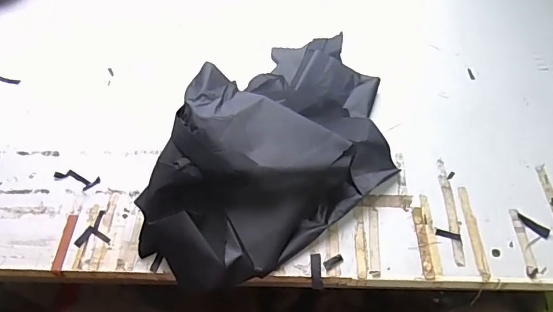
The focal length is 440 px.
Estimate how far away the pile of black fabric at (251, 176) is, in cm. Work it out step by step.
Endpoints: (134, 201), (388, 145)
True size ≈ 28.2 cm
Size in the image = √((388 - 134)² + (201 - 145)²) = 260 px
Distance = focal length × true size / size in the image = 440 × 28.2 / 260 = 47.7 cm
